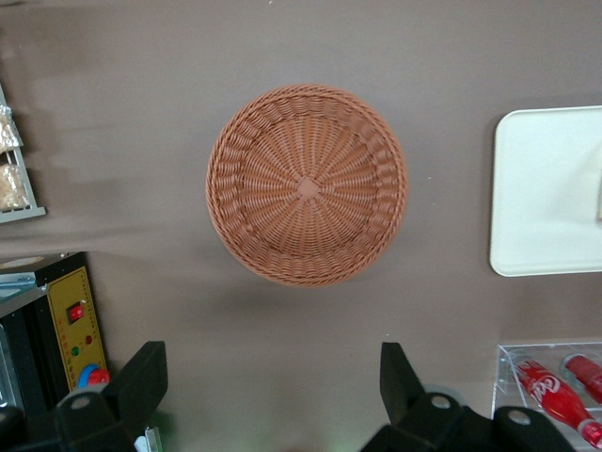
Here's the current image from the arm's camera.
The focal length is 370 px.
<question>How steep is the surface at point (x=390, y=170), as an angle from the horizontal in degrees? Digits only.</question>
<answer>55</answer>
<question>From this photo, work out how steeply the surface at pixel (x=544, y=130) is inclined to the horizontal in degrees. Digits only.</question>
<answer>1</answer>
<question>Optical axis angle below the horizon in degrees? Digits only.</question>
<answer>80</answer>
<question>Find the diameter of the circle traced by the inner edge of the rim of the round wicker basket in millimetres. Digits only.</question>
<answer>274</answer>
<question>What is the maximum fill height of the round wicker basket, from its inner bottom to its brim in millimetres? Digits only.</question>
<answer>43</answer>
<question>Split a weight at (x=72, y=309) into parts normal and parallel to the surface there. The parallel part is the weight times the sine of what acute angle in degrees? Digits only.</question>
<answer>89</answer>
